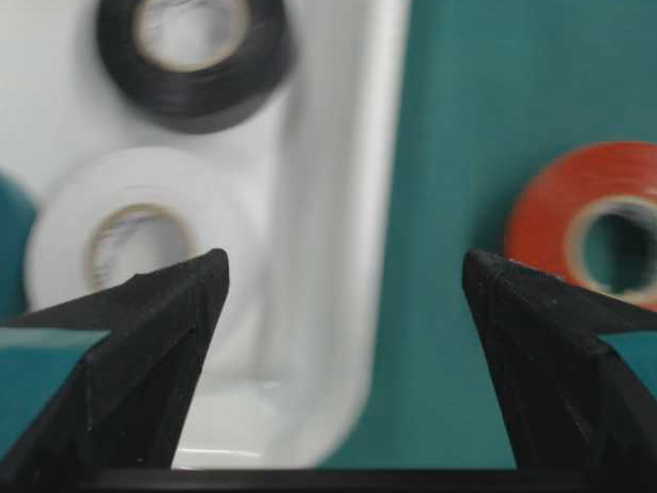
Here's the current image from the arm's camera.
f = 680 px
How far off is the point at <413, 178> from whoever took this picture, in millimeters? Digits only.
245
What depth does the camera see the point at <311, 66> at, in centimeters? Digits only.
25.1
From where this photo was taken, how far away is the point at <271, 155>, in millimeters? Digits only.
247
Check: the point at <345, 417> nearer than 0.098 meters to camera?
No.
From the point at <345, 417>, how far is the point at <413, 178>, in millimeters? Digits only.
93
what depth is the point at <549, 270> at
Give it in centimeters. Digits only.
22.1
